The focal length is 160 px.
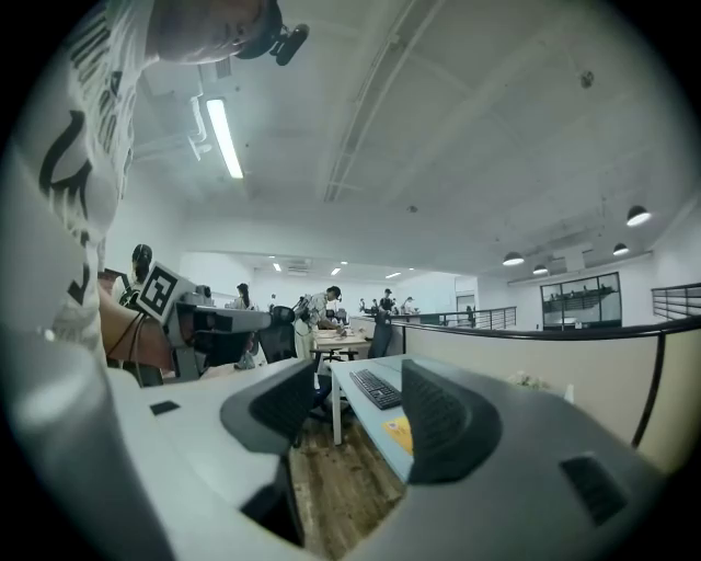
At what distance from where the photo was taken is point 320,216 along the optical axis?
3.31 m

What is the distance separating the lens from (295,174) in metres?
2.54

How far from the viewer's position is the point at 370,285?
6068 mm

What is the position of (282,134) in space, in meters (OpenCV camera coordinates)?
(-1.051, -1.994, 1.738)

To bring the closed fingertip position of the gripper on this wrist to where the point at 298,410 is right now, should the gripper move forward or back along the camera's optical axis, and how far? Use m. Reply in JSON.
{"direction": "back", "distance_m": 0.031}

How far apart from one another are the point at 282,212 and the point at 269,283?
3099 mm

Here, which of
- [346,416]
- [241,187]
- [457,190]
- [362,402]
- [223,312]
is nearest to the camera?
[223,312]

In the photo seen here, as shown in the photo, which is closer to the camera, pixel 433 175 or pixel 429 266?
pixel 433 175

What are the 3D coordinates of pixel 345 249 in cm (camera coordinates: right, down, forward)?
(-24.5, -57.8, 335.6)

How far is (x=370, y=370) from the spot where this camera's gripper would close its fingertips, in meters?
1.04

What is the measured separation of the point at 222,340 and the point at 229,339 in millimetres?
10

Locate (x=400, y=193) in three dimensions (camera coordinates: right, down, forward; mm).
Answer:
(901, -1765, 3182)

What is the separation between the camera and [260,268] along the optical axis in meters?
5.30

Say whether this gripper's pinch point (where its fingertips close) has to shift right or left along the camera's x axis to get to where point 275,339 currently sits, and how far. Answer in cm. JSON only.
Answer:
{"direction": "left", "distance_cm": 77.1}

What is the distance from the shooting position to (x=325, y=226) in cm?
330.6

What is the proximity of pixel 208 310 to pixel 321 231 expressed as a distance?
3.28 meters

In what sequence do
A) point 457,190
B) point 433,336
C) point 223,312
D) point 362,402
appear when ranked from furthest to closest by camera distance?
point 457,190
point 433,336
point 362,402
point 223,312

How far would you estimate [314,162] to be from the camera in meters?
2.32

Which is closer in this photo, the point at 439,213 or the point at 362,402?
the point at 362,402

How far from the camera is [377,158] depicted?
7.806 ft

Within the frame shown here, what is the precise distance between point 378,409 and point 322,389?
3.042ft

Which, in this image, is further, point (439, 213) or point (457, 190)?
point (439, 213)

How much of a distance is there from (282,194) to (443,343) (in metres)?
3.66

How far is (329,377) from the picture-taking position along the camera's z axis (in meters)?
1.54

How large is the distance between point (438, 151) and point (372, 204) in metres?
1.81

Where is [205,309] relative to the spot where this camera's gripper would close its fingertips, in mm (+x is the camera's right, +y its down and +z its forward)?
(-198, -9, 66)

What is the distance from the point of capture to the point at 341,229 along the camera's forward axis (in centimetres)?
339.3
